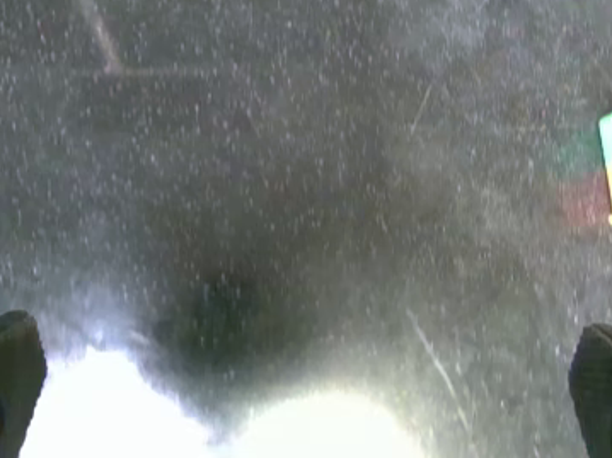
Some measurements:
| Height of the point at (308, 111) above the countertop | 0.0 centimeters |
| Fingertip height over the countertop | 14.4 centimeters |
